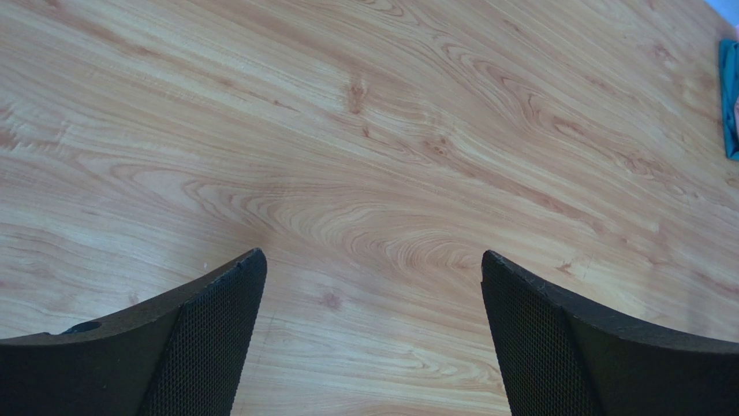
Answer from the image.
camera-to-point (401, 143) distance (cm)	33
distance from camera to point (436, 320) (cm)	33
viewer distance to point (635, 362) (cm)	6
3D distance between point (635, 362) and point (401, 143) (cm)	28
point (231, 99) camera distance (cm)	27
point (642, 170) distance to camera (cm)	48
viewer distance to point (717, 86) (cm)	58
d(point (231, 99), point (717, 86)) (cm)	72
